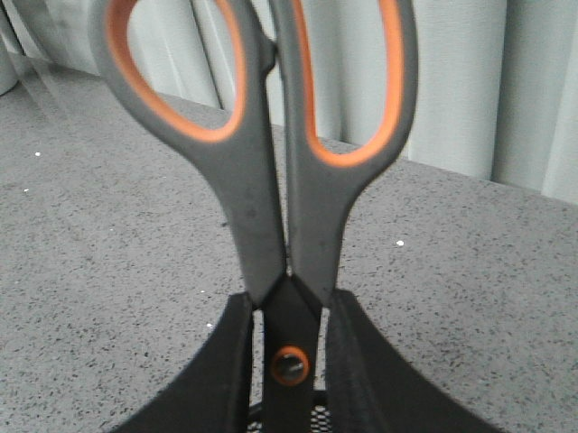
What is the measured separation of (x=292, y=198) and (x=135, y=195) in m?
0.37

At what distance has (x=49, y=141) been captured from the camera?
0.57 metres

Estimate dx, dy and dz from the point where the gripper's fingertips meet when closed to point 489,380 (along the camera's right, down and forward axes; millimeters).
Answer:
(107, 63, 126)

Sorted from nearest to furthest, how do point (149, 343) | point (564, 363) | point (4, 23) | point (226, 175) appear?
point (226, 175)
point (564, 363)
point (149, 343)
point (4, 23)

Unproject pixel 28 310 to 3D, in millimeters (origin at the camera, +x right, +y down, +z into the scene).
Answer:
(-199, 78, 336)

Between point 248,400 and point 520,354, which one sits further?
point 520,354

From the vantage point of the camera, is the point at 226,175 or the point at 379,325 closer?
the point at 226,175

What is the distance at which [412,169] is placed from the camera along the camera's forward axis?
0.41 m

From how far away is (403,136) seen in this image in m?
0.11

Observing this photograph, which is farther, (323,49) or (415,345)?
(323,49)

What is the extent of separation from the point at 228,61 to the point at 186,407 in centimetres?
48.5

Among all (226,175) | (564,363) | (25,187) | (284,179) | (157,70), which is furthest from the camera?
(157,70)

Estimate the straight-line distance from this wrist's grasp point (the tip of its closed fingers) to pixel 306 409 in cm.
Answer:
2.4

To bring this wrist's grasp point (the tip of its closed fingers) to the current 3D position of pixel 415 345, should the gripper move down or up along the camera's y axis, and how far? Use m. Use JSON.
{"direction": "down", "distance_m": 0.051}

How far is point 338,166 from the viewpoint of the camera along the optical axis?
10.9 cm

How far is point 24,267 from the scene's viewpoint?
37.8 cm

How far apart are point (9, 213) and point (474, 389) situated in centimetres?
44.4

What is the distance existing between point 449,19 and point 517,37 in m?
0.06

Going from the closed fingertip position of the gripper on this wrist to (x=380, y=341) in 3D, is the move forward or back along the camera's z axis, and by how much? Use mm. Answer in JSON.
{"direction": "back", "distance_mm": 30}

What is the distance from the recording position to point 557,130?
32.6 centimetres

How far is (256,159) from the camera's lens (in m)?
0.10

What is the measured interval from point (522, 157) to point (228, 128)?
1.112 ft

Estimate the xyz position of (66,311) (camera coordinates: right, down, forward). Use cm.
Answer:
(-16.7, 7.7, 33.0)

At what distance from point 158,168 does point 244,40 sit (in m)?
0.40

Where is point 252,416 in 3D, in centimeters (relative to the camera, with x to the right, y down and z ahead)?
(-1.6, 8.2, 17.4)

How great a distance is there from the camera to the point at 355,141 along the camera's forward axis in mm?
480

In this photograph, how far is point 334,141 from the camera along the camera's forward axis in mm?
473
